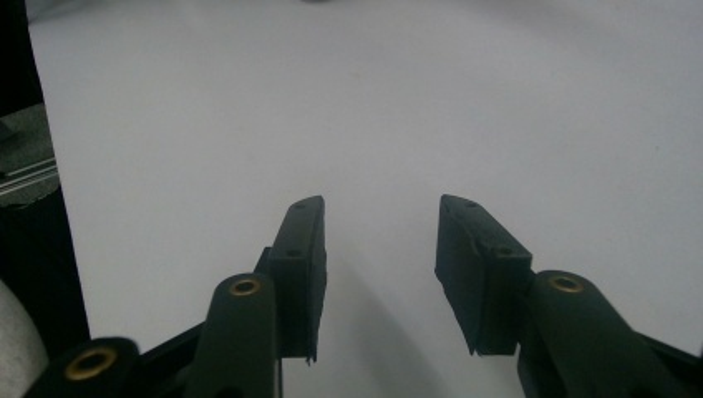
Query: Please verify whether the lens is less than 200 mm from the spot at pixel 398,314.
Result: Yes.
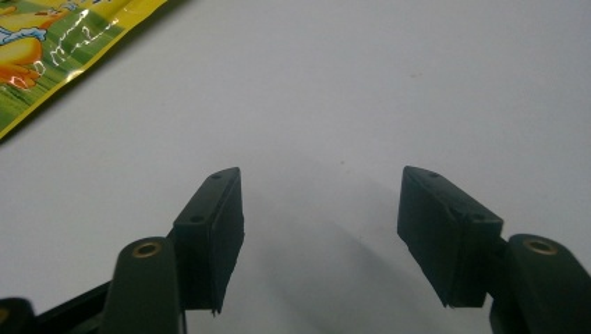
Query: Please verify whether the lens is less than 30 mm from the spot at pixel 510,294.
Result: No.
